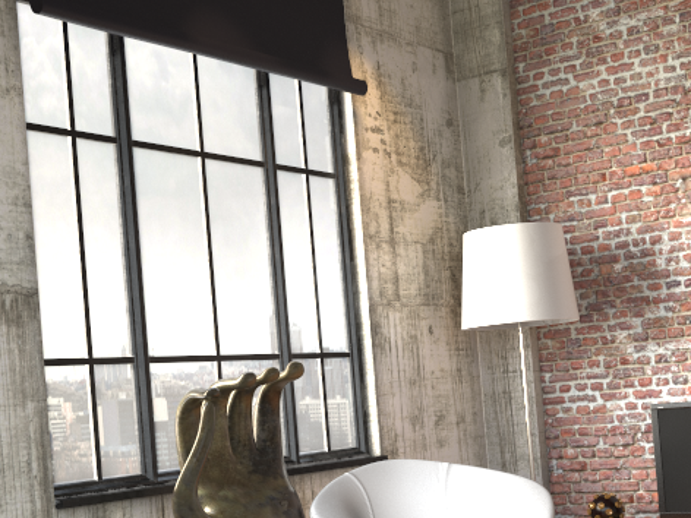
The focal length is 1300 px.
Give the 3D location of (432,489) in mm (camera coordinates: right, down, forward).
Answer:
(368, 972, 5432)

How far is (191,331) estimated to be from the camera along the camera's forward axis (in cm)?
639

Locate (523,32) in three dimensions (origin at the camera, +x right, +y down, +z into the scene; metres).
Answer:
(1.14, -1.44, 8.59)

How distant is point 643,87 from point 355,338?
7.77ft

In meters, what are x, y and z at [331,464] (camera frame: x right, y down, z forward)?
(-0.07, 1.11, 6.94)

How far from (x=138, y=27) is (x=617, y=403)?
3862 mm

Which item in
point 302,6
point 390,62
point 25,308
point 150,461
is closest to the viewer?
point 25,308

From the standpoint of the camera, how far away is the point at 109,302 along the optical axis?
19.5 feet

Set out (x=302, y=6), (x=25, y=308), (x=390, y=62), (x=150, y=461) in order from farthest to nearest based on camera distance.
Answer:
(x=390, y=62)
(x=302, y=6)
(x=150, y=461)
(x=25, y=308)

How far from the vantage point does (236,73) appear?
6971 mm

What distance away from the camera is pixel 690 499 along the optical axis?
24.3 ft

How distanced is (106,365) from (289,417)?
4.44 feet

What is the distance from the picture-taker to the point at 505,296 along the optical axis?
748 cm

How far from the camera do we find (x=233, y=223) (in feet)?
22.2

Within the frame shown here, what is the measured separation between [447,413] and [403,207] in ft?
4.30

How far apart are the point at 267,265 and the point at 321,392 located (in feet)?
2.64

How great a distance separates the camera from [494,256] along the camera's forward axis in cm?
755

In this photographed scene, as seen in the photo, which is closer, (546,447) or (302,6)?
(302,6)

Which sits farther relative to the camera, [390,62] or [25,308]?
[390,62]

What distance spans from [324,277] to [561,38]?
2330 millimetres

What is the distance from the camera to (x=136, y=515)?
575 cm

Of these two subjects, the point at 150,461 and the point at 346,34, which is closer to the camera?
the point at 150,461

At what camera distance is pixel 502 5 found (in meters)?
8.56
